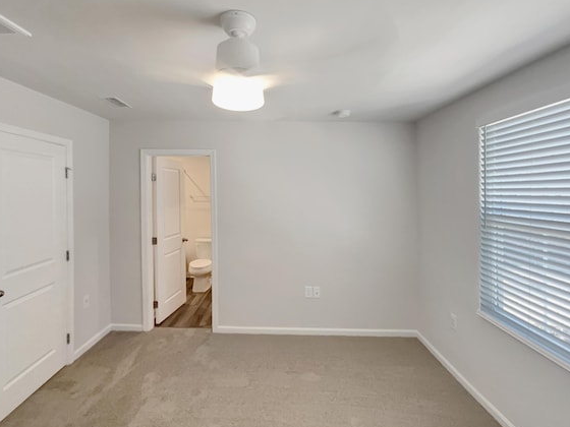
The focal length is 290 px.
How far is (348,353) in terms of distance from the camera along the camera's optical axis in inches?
113

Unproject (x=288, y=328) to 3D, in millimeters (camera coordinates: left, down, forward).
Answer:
(-37, 1318, 3282)

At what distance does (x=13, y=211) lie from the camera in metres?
2.05

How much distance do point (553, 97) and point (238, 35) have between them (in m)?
1.71

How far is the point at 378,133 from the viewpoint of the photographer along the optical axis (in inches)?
127

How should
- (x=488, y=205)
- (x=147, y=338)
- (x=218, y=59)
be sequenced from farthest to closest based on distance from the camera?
(x=147, y=338)
(x=488, y=205)
(x=218, y=59)

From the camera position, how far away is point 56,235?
246 cm

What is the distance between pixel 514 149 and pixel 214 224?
268 centimetres

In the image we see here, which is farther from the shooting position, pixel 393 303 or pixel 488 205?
pixel 393 303

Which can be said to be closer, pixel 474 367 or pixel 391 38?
pixel 391 38

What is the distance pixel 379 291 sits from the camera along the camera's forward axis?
3261mm

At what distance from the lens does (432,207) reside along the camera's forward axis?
2.93 m

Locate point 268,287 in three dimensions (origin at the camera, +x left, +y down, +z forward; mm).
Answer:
(194, 840, 3269)

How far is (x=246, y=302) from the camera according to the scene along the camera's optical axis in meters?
3.27

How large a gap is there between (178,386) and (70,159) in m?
2.22

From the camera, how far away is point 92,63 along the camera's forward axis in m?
1.75

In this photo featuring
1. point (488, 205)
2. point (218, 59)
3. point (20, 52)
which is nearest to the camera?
point (218, 59)

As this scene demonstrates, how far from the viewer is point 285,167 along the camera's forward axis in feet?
10.6

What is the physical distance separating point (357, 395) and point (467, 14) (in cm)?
249

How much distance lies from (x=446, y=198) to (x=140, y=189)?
3.14 metres

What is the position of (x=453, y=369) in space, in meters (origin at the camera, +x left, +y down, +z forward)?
(-1.46, 1.36, 2.53)

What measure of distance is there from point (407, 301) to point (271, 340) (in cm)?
158

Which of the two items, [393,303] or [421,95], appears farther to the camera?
[393,303]
